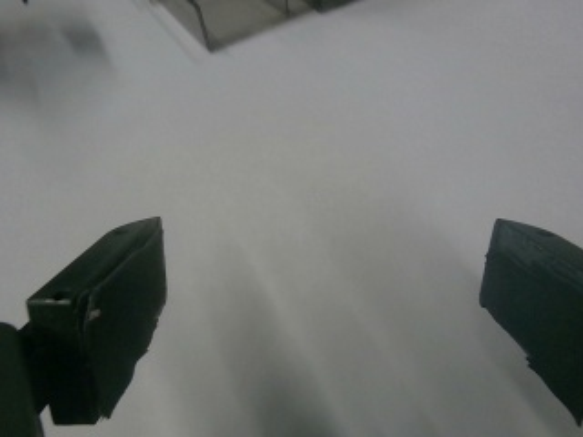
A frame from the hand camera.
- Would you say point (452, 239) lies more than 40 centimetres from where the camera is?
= No
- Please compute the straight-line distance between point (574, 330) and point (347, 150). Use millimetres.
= 141
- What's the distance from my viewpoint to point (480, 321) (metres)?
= 0.142
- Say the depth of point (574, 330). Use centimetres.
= 7.0
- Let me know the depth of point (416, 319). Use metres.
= 0.144
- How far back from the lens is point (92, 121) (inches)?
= 8.9
